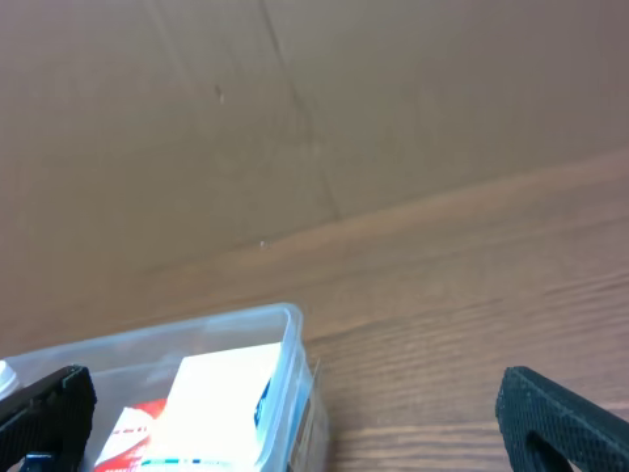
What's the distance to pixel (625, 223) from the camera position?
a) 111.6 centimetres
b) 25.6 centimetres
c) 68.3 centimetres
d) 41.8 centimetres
d) 41.8 centimetres
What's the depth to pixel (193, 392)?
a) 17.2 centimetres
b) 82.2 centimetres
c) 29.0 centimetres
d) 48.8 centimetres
c) 29.0 centimetres
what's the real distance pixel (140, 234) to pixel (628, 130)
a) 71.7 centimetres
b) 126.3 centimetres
a) 71.7 centimetres
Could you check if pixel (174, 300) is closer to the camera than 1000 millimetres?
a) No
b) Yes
b) Yes
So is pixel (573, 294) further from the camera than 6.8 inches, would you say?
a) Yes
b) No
a) Yes
